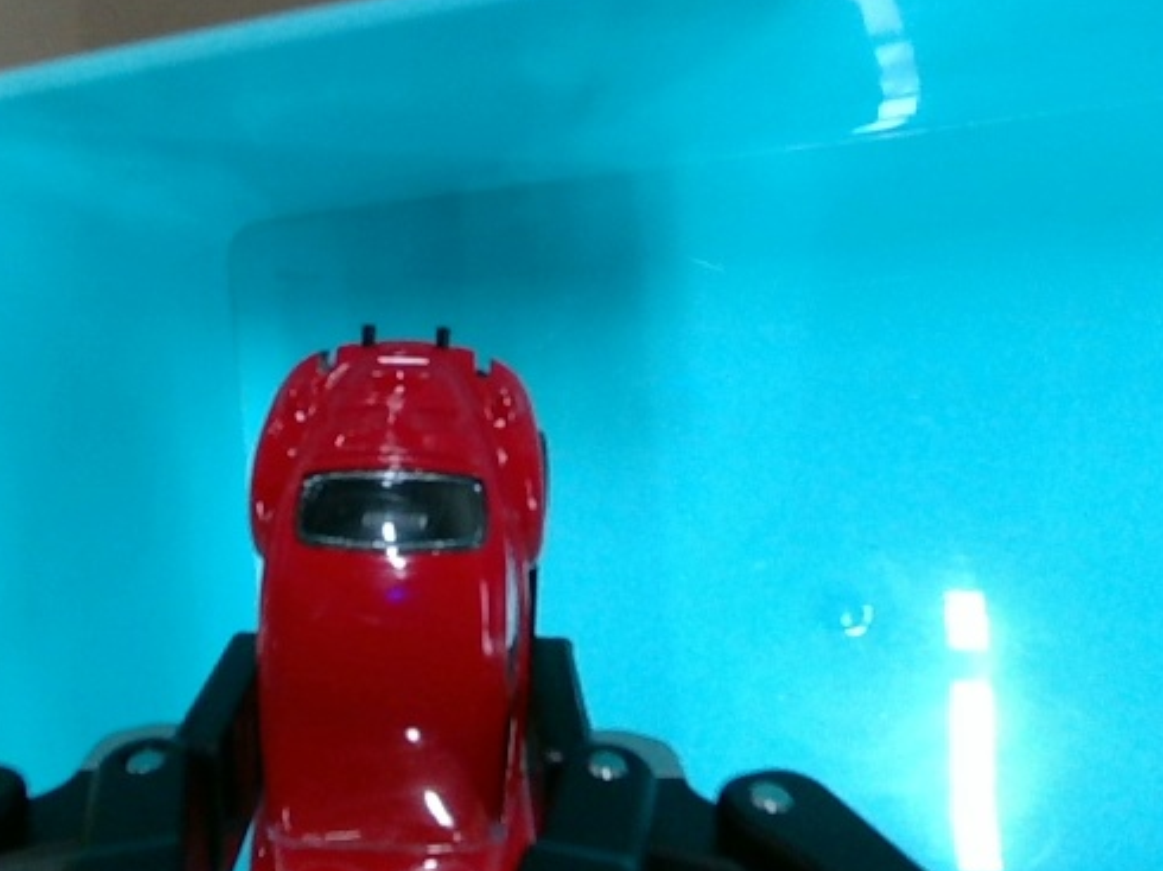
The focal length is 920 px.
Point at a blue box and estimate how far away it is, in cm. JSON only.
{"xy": [841, 378], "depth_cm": 21.1}
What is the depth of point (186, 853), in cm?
9.8
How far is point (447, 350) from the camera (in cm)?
15.1
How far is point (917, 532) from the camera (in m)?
0.208
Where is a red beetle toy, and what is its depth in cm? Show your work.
Position in the image: (395, 663)
Edge pixels: (259, 628), (532, 628)
Apparent size = 532 - 259 = 273 px
True size ~ 4.1 cm
Distance from the camera = focal length * true size / apparent size = 920 * 4.1 / 273 = 13.8 cm
